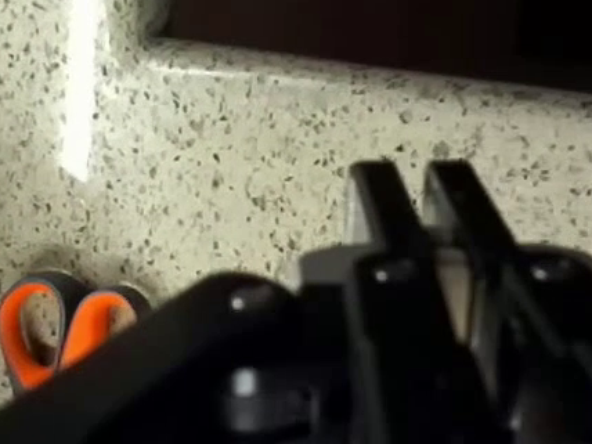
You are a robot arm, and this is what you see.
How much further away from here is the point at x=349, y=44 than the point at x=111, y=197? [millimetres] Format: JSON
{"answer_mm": 228}
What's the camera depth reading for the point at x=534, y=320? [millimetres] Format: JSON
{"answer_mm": 128}
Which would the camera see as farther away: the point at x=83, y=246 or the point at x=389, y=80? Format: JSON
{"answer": "point at x=83, y=246"}
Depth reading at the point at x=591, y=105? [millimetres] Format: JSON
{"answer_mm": 315}
